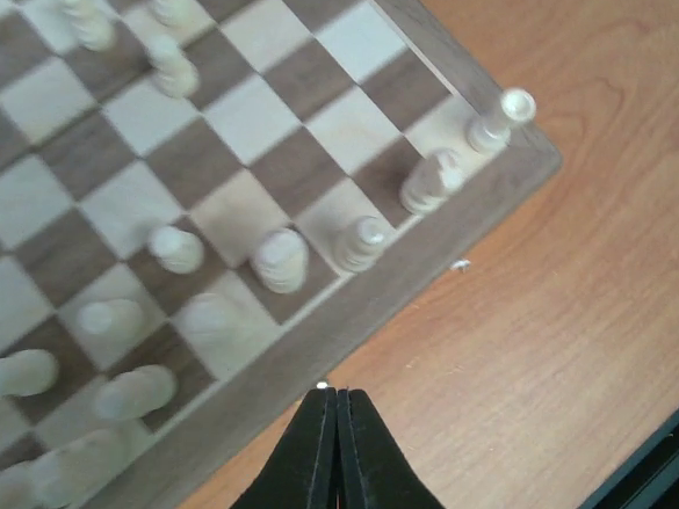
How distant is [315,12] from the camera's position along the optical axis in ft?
0.66

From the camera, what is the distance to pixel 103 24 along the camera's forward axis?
0.18 metres

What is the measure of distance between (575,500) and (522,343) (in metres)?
0.07

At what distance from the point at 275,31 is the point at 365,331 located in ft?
0.44

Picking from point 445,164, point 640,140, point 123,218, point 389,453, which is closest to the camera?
point 389,453

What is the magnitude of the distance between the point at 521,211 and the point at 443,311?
63 millimetres

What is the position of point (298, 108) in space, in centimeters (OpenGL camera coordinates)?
(-1.7, 6.2, -19.3)

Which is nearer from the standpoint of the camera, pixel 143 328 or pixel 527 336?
pixel 143 328

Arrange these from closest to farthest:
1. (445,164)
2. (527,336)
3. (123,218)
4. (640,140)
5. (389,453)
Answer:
1. (389,453)
2. (445,164)
3. (123,218)
4. (527,336)
5. (640,140)

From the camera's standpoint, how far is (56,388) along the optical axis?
0.16 meters

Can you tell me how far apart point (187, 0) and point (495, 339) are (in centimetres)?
20.3

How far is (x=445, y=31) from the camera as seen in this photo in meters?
0.21

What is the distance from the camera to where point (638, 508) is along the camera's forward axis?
0.22 meters

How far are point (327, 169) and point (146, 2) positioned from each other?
10.9 centimetres

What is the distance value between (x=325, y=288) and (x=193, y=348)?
0.182 ft

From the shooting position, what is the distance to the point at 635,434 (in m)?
0.21

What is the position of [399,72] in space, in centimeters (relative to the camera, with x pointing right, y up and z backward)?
(2.7, 8.0, -20.0)

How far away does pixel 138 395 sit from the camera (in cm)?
13.8

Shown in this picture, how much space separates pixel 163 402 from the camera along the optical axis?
16.4 cm

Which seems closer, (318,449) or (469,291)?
(318,449)

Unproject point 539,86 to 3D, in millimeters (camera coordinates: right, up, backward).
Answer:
(103, 87, -234)

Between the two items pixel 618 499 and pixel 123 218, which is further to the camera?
pixel 618 499

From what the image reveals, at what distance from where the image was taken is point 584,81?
23.7 cm
